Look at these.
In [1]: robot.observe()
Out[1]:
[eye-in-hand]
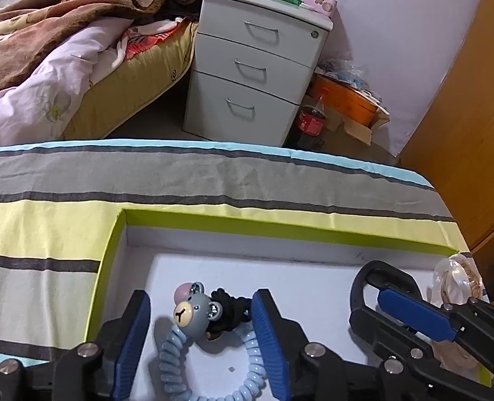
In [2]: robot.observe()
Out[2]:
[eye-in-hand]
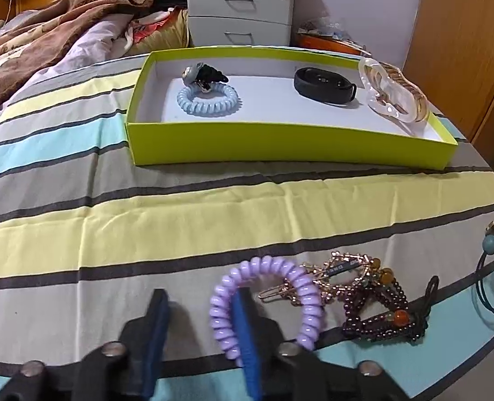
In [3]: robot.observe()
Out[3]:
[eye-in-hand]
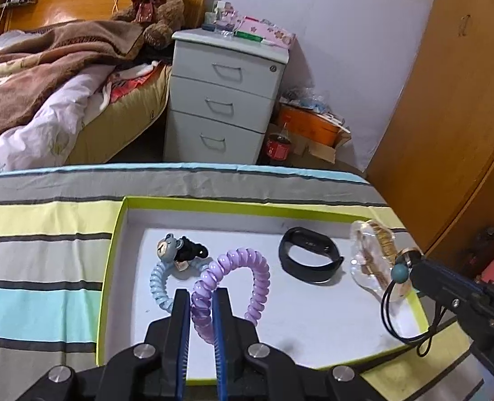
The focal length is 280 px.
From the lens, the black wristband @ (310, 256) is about 274 mm away.
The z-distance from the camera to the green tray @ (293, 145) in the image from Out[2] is 181 mm.
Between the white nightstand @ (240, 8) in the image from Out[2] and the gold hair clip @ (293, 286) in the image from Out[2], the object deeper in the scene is the white nightstand.
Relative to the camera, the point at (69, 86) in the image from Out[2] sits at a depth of 267 mm.
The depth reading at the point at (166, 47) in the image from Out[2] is 847 mm.
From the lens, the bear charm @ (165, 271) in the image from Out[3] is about 210 mm away.
